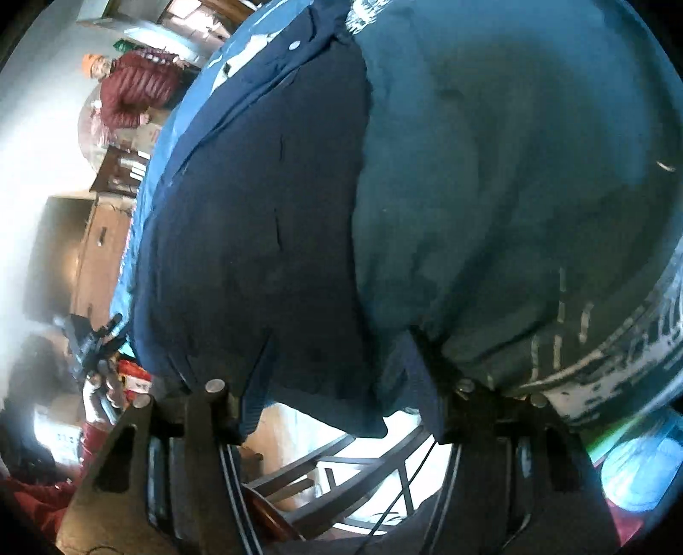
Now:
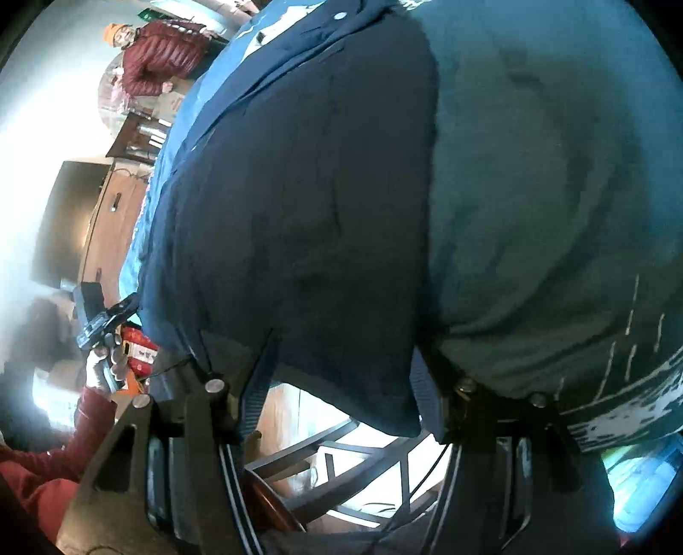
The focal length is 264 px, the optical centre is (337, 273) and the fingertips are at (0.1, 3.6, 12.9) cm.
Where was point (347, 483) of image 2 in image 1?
[348, 491]
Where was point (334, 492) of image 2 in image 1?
[336, 501]
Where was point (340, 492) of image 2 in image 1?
[342, 499]
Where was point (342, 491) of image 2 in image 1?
[344, 499]
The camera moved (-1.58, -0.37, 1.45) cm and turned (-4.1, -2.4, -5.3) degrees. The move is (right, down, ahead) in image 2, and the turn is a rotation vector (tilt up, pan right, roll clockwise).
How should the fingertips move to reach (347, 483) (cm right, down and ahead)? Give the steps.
Match in image 1: (348, 491)
Lens distortion: too large to triangulate
Depth ≈ 25.7 cm
Right of the camera ≈ 1.3 cm
Down from the camera ≈ 26.7 cm
From the fingertips = (right, down, depth) - fingertips = (1.3, 26.7, 25.7) - (0.1, 3.6, 12.9) = (1.2, 23.1, 12.8) cm
Would the fingertips close on that exact spot? no
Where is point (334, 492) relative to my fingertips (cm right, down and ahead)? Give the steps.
Match in image 1: (336, 501)
Lens distortion: too large to triangulate
Depth ≈ 24.2 cm
Right of the camera ≈ -0.4 cm
Down from the camera ≈ 27.1 cm
From the fingertips = (right, down, depth) - fingertips = (-0.4, 27.1, 24.2) - (0.1, 3.6, 12.9) = (-0.5, 23.5, 11.3) cm
Would the fingertips close on that exact spot? no
